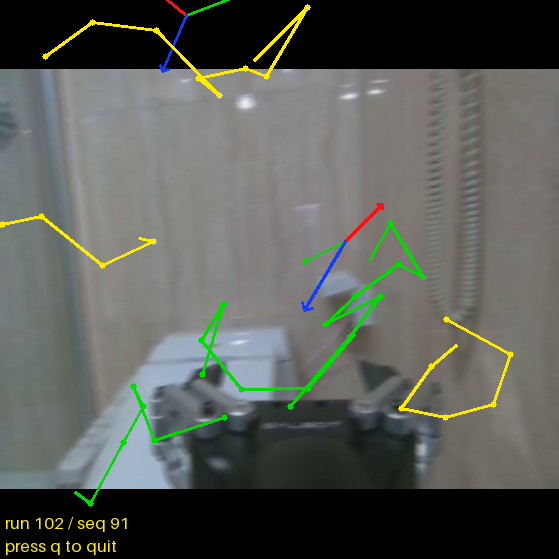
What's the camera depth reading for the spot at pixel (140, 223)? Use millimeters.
1048 millimeters
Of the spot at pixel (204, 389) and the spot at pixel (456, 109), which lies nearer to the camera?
The spot at pixel (204, 389)
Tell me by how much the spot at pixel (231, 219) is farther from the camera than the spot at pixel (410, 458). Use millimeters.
895 millimeters
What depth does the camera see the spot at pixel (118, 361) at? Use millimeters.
1104 millimeters
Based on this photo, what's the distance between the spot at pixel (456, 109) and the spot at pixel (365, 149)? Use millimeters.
537 millimeters
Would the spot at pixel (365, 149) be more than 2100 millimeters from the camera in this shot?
No
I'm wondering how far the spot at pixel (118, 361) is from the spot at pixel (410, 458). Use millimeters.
1214 millimeters
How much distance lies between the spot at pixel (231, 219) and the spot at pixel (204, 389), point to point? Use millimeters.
908 millimeters
